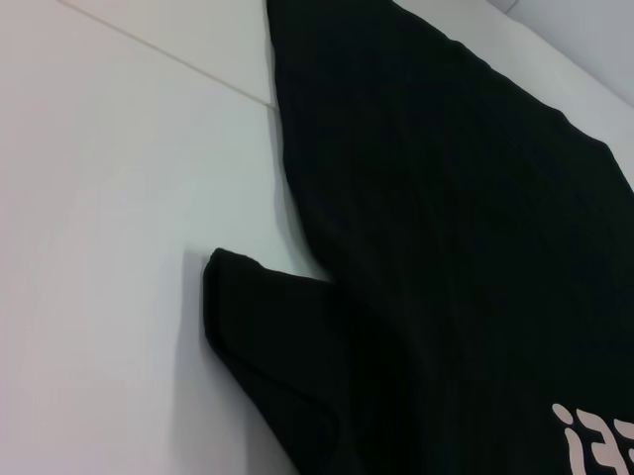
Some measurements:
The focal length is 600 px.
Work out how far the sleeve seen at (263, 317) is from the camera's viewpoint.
9.6 in

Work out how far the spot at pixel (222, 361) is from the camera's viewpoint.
8.7 in

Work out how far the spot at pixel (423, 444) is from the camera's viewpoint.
9.6 in

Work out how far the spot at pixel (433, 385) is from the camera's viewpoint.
10.7 in

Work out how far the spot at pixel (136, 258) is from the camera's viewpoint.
8.9 in

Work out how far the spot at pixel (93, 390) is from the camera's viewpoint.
7.3 in

